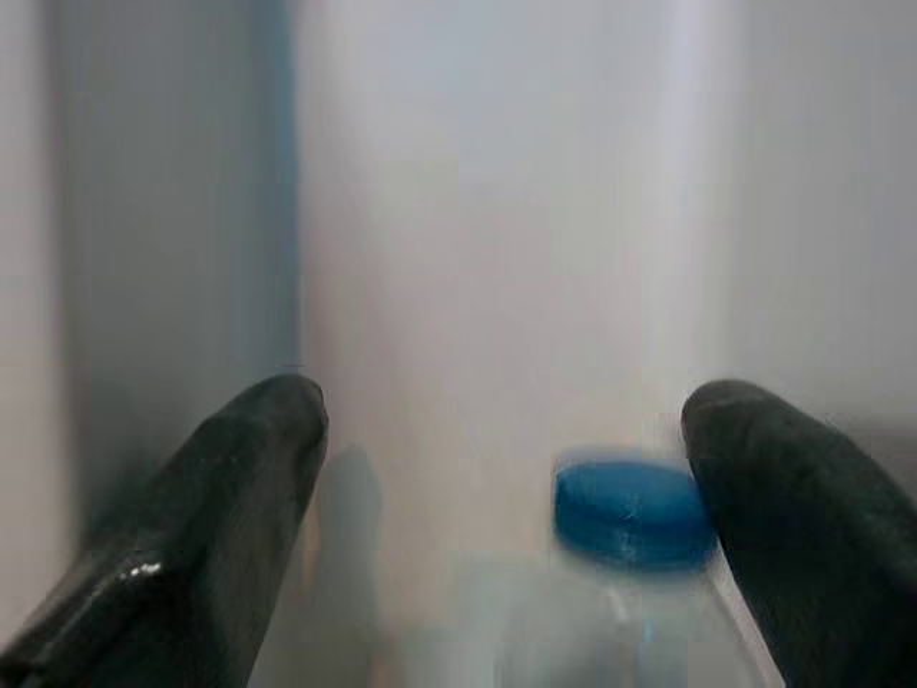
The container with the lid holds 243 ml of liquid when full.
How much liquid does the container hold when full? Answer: 243 ml
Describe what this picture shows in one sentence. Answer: Two dark gripper fingers reach in from the lower corners, with a clear container topped by a blue cap near the right finger and a blurry, pale background behind.
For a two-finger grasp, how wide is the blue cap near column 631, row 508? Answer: 2.4 centimeters
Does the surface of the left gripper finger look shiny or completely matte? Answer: It looks somewhat shiny, with a small bright highlight near its lower part.
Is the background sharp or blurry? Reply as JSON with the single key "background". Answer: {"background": "blurry"}
